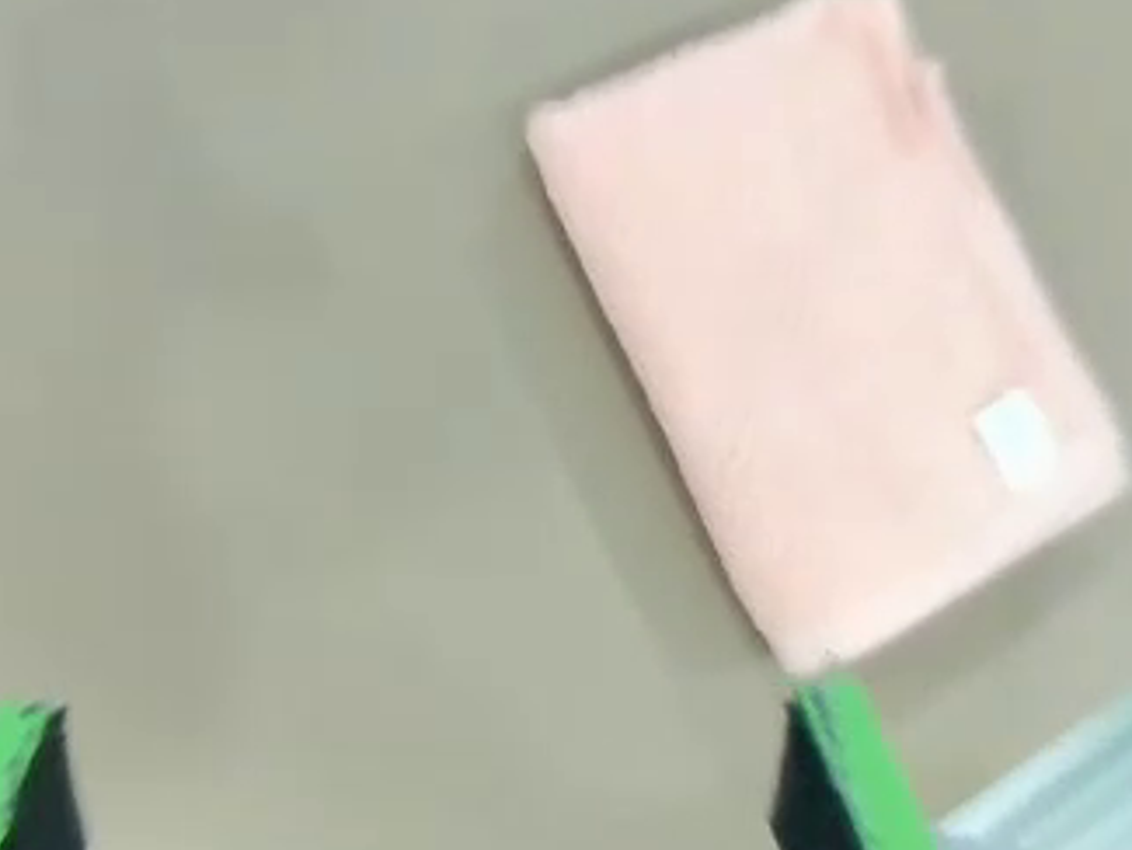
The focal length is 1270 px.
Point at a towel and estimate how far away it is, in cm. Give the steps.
Pixel: (820, 311)
Edges: (696, 44), (968, 589)
Span in the image = √((968 − 696)² + (589 − 44)²) = 609 px
Physical span ≈ 26.1 cm
Depth = focal length × physical span ÷ span in the image = 1270 × 26.1 ÷ 609 = 54.4 cm
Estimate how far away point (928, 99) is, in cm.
54.5
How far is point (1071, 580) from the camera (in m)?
0.570
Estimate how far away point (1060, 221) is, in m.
0.610
